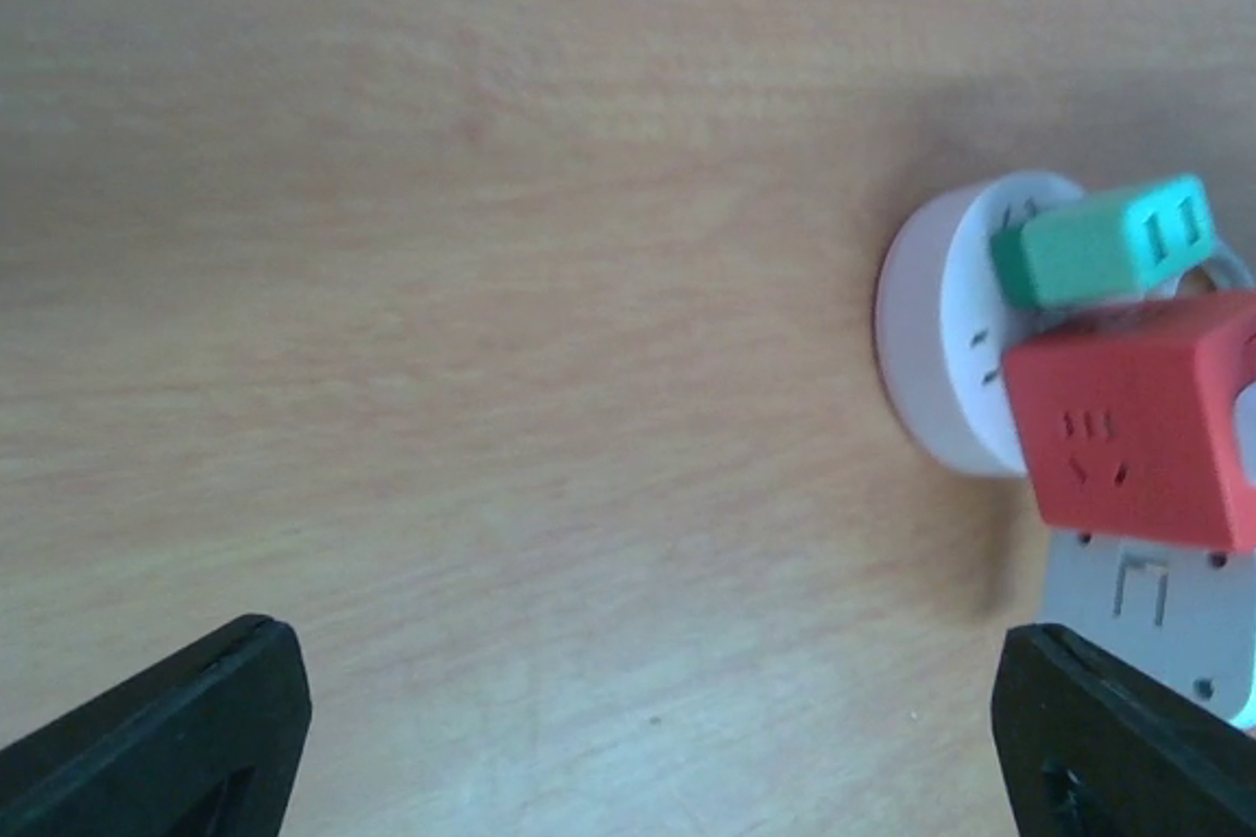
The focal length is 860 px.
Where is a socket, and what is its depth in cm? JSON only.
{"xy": [945, 321], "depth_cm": 25.7}
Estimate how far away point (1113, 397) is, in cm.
23.3
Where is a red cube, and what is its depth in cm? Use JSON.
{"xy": [1124, 393], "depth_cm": 23.0}
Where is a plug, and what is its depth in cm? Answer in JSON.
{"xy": [1124, 240], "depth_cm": 23.0}
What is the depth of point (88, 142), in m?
0.180
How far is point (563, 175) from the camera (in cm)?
23.1
